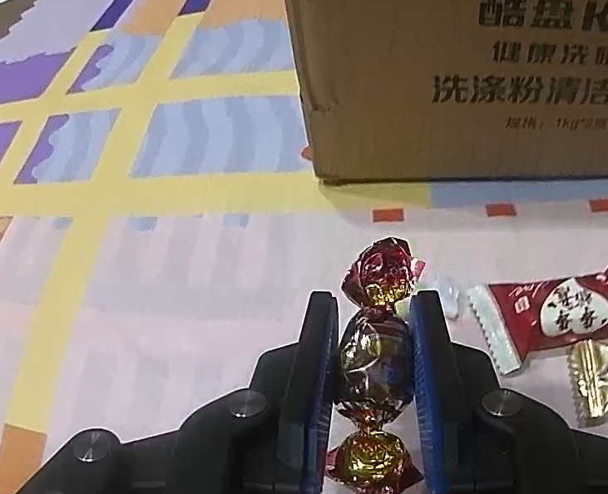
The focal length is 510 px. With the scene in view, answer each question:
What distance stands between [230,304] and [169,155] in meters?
0.10

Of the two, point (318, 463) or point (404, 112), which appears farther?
point (404, 112)

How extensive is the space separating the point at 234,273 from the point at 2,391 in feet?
0.40

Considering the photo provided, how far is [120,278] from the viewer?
0.734 feet

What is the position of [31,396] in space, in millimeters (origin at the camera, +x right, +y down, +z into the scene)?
(-119, 67, 194)

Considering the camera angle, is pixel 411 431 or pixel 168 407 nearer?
pixel 411 431

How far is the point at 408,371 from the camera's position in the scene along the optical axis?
103 mm

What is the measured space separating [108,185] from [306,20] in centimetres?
15.1

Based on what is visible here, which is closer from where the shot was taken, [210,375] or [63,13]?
[210,375]

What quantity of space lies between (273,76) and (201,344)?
173 millimetres

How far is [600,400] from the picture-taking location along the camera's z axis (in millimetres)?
149

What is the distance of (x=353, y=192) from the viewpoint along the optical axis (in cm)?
23.1

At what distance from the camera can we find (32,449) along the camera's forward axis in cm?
17.9

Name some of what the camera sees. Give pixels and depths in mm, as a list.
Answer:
- tablecloth [46, 195]: 267 mm
- red packet [562, 311]: 159 mm
- foil-wrapped candy [375, 361]: 103 mm

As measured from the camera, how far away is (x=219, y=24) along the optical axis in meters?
0.35

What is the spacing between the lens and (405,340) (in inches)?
4.17

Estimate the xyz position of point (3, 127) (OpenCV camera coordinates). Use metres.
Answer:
(-0.221, -0.077, 0.320)

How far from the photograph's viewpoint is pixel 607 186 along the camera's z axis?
0.683ft
